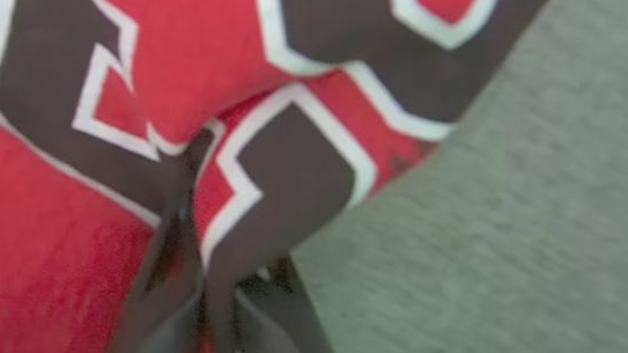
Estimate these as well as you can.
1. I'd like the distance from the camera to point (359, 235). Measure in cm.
About 10.6 cm.
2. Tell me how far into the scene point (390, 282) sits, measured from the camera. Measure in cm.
About 10.9 cm.
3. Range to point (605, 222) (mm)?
About 114 mm.
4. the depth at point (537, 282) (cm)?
About 11.3 cm.
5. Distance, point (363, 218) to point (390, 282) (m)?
About 0.013 m.
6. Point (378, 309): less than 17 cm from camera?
Yes.
